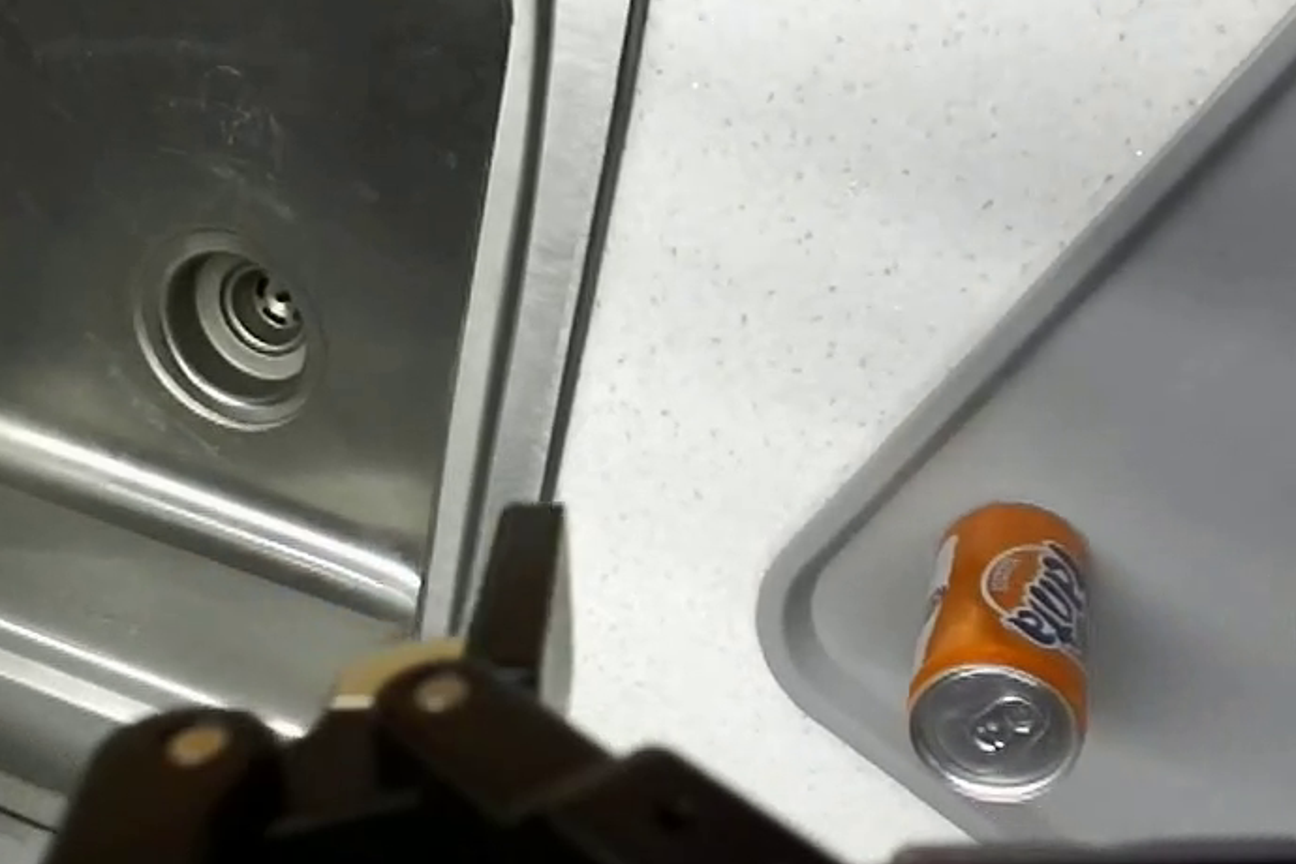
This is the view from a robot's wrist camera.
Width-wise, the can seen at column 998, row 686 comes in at 54 mm.
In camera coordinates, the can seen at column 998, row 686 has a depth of 443 mm.
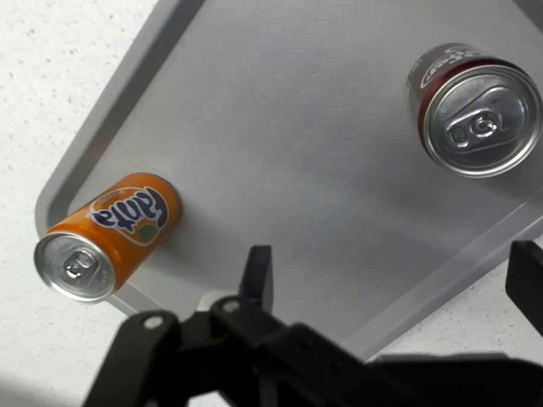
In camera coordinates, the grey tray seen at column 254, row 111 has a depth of 336 mm.
